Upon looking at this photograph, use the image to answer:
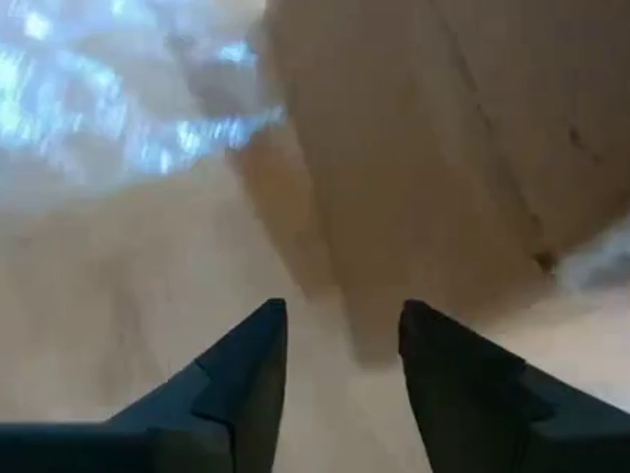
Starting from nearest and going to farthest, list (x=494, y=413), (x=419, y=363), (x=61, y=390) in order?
(x=494, y=413) < (x=419, y=363) < (x=61, y=390)

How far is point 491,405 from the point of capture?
6.7 centimetres

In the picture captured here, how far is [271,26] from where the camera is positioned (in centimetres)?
29.4

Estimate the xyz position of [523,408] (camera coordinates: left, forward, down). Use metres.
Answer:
(-0.027, 0.062, 0.022)

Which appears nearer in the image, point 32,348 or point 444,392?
point 444,392

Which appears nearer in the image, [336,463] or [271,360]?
[271,360]

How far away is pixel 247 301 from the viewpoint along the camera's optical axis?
248mm

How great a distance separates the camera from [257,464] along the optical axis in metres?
0.07

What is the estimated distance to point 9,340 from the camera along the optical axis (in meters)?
0.22

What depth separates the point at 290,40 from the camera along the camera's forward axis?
0.872 ft

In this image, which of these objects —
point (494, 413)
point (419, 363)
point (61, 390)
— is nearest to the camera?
point (494, 413)

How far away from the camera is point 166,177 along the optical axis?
263mm

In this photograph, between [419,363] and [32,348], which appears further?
[32,348]

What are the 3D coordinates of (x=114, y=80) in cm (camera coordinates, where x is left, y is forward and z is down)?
(11.4, 27.7, -8.8)

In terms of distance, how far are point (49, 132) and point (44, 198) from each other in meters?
0.04

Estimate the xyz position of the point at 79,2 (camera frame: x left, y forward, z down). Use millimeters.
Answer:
(140, 291, -139)

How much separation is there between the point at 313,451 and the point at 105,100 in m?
0.21

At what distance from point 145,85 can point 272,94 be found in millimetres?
73

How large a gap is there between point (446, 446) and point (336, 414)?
16.3 centimetres

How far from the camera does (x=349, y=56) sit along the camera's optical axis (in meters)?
0.21

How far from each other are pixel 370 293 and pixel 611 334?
0.16 meters

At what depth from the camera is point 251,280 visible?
25.2 cm

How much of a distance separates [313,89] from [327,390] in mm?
151
